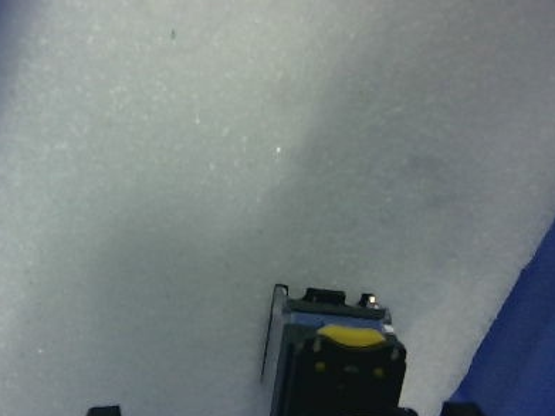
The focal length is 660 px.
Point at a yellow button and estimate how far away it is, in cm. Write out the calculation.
Position in the image: (347, 335)
Opposite edges: (318, 333), (386, 340)
Span in the image = √((386 − 318)² + (340 − 333)²) = 68 px
Actual span ≈ 1.6 cm
Depth = focal length × actual span ÷ span in the image = 660 × 1.6 ÷ 68 = 15.5 cm
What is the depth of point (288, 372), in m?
0.16
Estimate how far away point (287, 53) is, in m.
0.17
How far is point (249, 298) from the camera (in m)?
0.19
